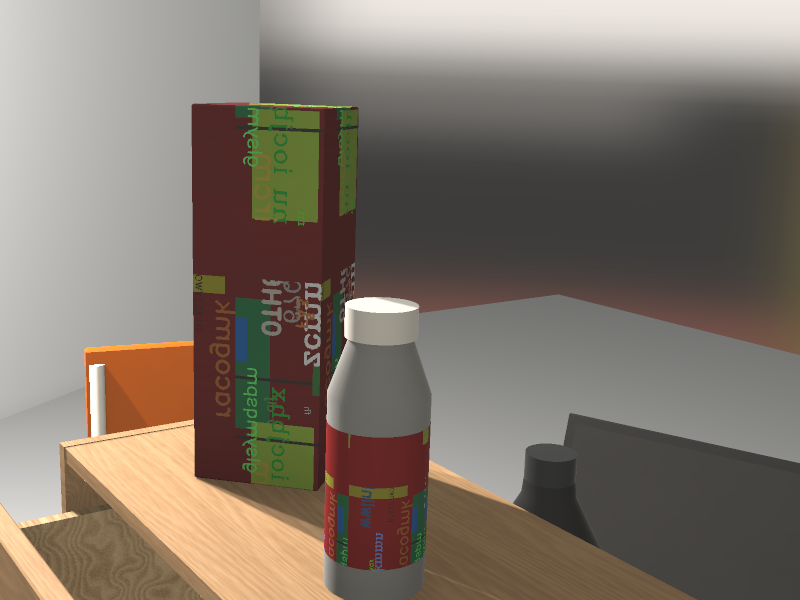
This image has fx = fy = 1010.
### Measure how far the bottle at 377,455 and the box at 269,284 are from each other.
0.140 m.

### The spot at 785,591 from the spot at 358,463, distance?
0.601 m.

### The box at 269,284 vs the bottle at 377,455: is the first one nearer the camera?
No.

### Estimate, in the real 3D scene, the distance from the spot at 104,154 to the spot at 422,480.
4.312 m.

### I'd like the distance from the camera to the spot at 104,154.
4.459 m.

### Tell me the distance from the viewpoint to the spot at 358,463.
0.402 m.

### Find which of the spot at 435,425 and the spot at 422,480 lies farther from the camera.
The spot at 435,425.

